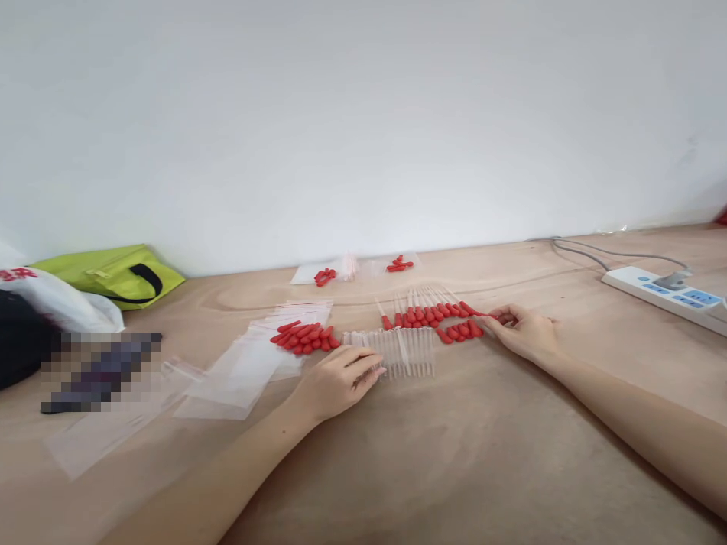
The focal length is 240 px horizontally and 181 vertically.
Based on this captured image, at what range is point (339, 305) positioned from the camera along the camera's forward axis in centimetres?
48.1

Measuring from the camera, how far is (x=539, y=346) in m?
0.272

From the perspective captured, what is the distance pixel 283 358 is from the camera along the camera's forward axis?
382mm

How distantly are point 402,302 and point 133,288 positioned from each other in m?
0.594

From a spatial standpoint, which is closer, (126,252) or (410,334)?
(410,334)

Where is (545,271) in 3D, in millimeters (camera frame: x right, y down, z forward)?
(401, -4, 485)

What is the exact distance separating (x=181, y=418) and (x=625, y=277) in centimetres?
75.2

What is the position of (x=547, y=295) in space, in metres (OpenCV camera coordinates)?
(0.347, 0.058, 0.415)

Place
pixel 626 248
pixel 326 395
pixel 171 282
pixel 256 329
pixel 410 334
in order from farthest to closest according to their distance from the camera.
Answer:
pixel 171 282, pixel 626 248, pixel 256 329, pixel 410 334, pixel 326 395

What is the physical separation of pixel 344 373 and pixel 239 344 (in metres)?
0.243

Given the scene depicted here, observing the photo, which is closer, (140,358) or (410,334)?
(410,334)

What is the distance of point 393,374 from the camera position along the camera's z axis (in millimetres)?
320

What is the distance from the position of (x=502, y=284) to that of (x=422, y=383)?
0.309 meters

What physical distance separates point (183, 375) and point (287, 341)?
0.499 feet

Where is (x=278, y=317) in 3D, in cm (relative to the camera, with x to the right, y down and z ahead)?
(-15.5, 11.3, 47.4)

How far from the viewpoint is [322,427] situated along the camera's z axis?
276 mm

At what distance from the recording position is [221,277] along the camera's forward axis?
2.233 feet

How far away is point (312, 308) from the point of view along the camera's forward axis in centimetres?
48.4

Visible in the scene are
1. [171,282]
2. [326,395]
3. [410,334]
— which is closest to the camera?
[326,395]

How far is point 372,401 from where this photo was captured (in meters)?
0.294

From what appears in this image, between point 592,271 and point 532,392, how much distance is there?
15.85 inches

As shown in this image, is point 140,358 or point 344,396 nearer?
point 344,396

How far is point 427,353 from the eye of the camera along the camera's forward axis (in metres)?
0.338
